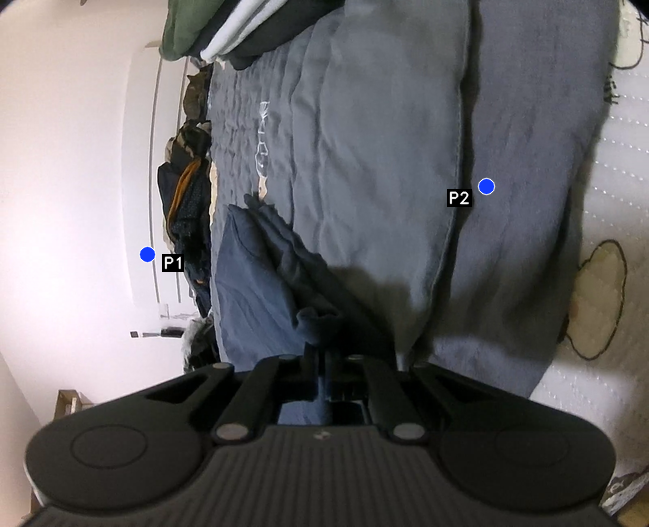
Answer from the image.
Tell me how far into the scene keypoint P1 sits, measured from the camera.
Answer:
It's roughly 179.5 centimetres from the lens.
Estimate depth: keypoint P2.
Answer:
It's about 10.6 centimetres away.
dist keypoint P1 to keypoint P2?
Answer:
210.0 centimetres
